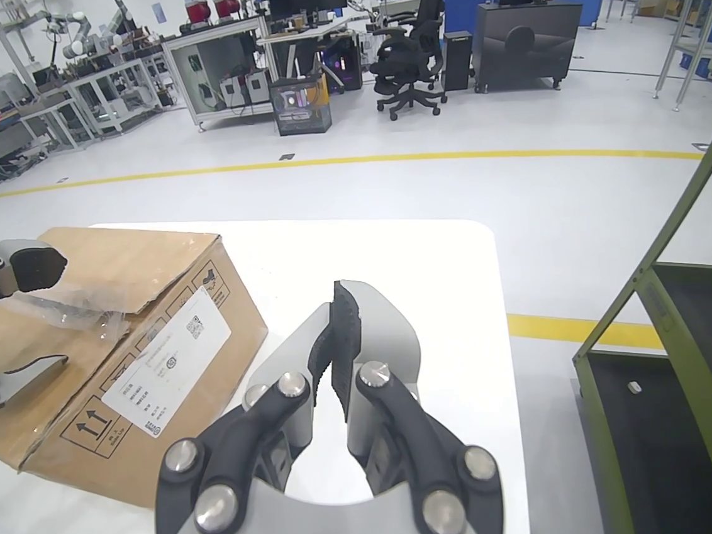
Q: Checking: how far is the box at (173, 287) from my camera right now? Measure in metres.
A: 0.270
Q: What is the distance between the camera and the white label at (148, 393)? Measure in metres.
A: 0.257
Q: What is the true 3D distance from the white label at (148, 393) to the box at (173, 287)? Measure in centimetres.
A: 9.4
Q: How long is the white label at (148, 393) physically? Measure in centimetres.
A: 12.6
